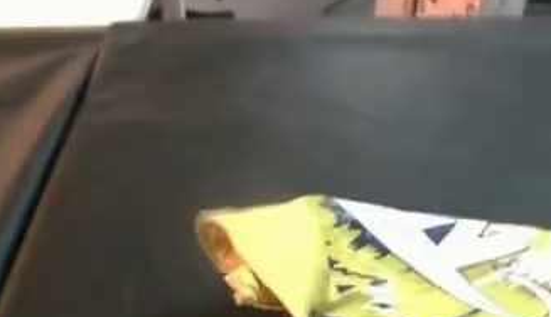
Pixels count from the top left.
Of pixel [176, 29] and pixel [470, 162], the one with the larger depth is pixel [176, 29].
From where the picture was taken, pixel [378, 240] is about 0.328 m away.
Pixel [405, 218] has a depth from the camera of 0.359 m.
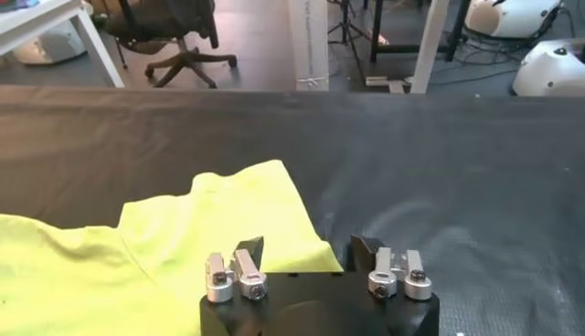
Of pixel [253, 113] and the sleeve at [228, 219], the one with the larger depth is pixel [253, 113].
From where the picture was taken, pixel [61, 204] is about 0.286 m away.
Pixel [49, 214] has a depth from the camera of 0.278 m.
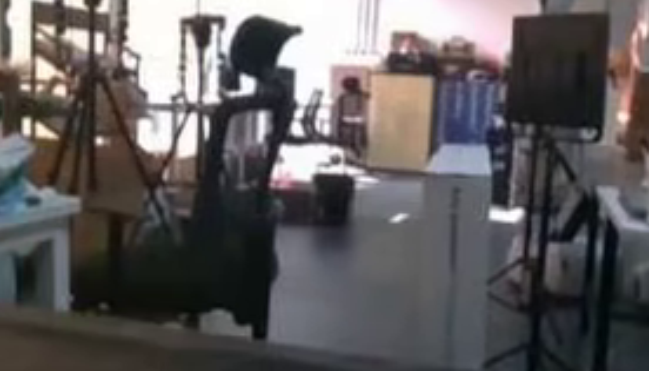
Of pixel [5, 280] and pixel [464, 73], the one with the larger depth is pixel [464, 73].
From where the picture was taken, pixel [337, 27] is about 7.963 m away.
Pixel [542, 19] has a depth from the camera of 2.255 m.
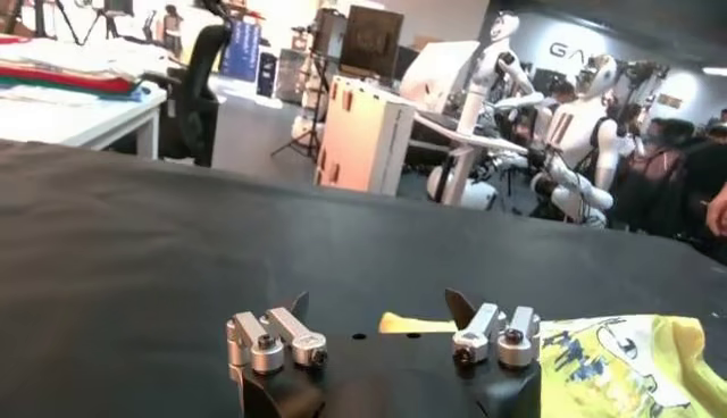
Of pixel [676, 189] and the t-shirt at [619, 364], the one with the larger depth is pixel [676, 189].
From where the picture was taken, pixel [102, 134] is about 0.661 m away.
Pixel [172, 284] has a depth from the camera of 0.308 m.
